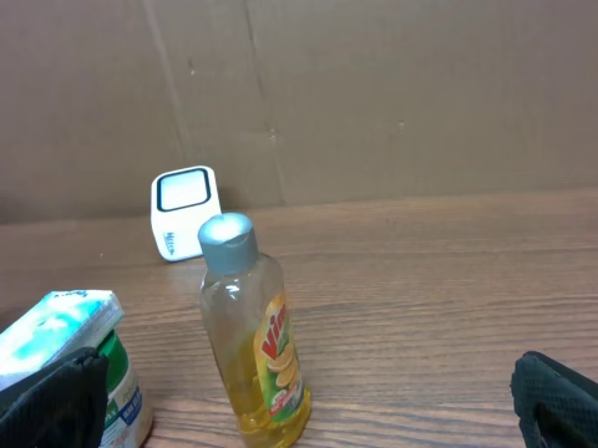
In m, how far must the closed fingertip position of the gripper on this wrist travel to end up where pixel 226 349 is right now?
0.16

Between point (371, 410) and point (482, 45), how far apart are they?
455 mm

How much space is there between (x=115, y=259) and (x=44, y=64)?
0.34m

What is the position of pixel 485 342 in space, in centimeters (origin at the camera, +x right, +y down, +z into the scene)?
(15.5, 9.9, 32.6)

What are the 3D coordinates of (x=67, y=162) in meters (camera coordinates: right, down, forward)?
(-0.400, -0.107, 0.720)

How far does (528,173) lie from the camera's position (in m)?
0.56

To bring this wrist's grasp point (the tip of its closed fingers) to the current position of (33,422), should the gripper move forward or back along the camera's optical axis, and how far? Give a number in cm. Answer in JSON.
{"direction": "back", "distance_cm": 2.1}

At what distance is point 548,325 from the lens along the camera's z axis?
33.0 centimetres

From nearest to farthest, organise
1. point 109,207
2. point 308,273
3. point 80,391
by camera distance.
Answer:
point 80,391 < point 308,273 < point 109,207

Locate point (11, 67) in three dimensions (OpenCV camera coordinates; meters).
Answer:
(-0.454, -0.248, 0.660)

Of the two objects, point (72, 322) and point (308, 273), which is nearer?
point (72, 322)

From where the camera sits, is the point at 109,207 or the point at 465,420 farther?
the point at 109,207

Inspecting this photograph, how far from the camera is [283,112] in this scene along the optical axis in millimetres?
593

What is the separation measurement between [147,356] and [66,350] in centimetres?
14.8

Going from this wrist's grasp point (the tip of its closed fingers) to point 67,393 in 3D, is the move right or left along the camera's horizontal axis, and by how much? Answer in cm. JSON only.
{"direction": "left", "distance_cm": 5.1}

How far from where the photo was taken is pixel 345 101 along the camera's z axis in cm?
56.7

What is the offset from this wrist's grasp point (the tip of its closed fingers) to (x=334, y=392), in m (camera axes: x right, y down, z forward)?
(0.023, 0.095, 0.214)

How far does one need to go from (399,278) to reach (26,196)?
0.72 metres

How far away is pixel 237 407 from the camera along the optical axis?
0.26 m

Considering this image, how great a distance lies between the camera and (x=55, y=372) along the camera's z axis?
0.08m

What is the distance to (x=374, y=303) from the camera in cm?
39.8

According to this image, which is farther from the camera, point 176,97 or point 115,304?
point 176,97

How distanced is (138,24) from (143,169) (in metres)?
0.22

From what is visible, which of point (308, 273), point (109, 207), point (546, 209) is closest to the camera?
point (308, 273)

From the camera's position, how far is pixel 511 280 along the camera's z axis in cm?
39.1

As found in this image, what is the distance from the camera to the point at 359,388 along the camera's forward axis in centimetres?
30.8

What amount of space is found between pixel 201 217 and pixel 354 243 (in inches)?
7.86
